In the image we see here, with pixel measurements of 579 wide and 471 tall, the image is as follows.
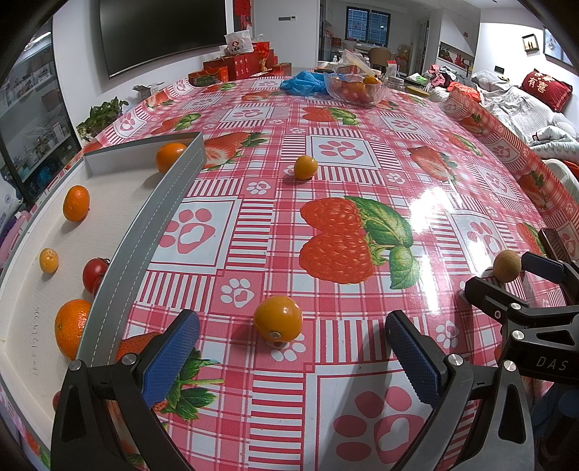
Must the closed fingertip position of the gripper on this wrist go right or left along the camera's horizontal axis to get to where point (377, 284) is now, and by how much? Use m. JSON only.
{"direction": "right", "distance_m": 0.052}

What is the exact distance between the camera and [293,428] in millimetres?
81

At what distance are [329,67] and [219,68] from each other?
1.00 m

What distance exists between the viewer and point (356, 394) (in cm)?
9.0

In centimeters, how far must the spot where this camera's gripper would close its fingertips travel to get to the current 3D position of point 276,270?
2.3

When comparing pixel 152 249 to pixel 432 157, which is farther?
pixel 432 157

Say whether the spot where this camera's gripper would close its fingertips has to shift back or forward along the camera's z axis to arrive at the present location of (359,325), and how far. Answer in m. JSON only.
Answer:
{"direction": "back", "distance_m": 0.018}

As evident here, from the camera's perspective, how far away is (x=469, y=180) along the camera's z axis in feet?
0.69

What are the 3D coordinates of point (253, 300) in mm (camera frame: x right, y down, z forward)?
(-22, 29, 122)

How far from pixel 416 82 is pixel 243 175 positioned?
3.569 feet

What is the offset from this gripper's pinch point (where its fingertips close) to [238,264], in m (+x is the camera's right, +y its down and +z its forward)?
(-0.033, -0.024, 0.006)

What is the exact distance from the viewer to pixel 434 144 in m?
0.26

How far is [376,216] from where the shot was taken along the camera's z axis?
162 mm

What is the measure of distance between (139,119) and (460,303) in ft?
1.80

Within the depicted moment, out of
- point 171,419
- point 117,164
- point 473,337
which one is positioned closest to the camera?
point 171,419

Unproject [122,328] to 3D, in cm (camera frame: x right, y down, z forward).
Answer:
(-10.5, 5.0, 10.3)

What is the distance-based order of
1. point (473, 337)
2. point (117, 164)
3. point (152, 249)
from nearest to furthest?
point (473, 337), point (152, 249), point (117, 164)

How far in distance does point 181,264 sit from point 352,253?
0.11 metres

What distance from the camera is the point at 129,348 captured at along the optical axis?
98 mm

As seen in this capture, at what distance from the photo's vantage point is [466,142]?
0.973 feet

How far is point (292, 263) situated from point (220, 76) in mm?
2048

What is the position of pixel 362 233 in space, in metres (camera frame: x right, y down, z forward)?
(0.050, -0.010, 0.152)

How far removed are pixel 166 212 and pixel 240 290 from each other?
0.288 ft

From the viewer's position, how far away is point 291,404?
0.09 metres

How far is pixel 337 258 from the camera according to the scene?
0.14m

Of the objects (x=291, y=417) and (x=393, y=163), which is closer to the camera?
(x=291, y=417)

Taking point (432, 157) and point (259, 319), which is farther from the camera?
point (432, 157)
